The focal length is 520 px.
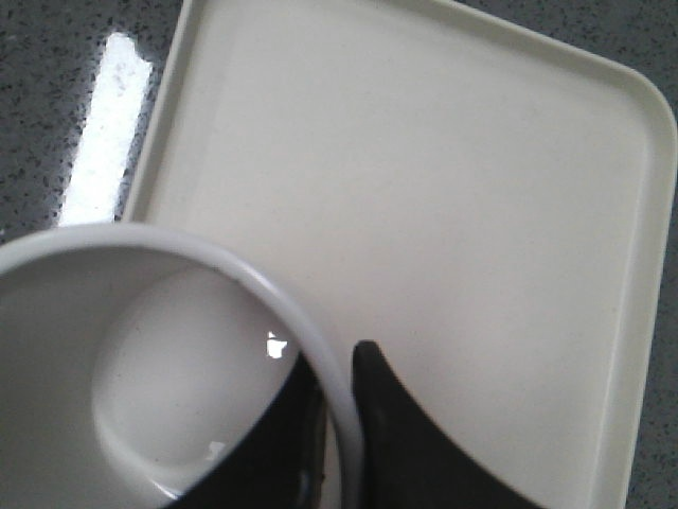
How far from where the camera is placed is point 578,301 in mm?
235

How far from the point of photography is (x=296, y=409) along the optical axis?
3.36 inches

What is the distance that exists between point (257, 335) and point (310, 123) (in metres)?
0.095

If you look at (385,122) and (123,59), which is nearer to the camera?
(123,59)

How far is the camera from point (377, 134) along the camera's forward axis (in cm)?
21.9

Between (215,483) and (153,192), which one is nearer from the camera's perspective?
(215,483)

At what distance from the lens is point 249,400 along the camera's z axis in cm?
15.8

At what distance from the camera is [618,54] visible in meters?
0.252

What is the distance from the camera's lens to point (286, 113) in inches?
8.31

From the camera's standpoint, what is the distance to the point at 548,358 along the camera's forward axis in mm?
230

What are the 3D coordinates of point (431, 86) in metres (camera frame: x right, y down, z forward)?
(0.041, -0.067, 0.226)

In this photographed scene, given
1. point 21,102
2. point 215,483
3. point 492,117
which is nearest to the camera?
point 215,483

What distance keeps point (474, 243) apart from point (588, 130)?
3.08 inches

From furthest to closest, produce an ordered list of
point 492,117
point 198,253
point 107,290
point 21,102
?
point 492,117, point 21,102, point 107,290, point 198,253

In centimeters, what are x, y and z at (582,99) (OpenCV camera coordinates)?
(11.4, -6.6, 24.3)

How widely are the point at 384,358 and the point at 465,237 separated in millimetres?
134

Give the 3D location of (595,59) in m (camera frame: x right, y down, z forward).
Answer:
(0.115, -0.081, 0.233)

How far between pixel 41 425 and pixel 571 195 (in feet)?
0.721

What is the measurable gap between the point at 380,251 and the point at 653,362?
0.143 metres

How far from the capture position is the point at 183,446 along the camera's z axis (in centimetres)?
15.5

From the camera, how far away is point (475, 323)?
224mm

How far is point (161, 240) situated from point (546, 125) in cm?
19.5

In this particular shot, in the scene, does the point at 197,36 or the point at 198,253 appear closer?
the point at 198,253
